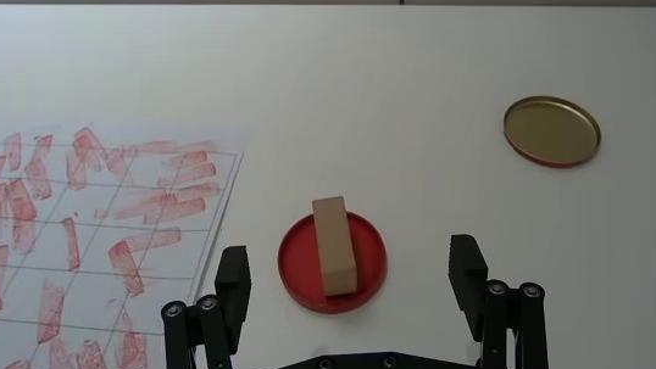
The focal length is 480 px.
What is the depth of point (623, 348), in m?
0.247
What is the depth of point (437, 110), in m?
0.357
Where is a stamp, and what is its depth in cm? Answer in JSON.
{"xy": [334, 245], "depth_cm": 25.2}
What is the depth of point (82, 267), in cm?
29.8
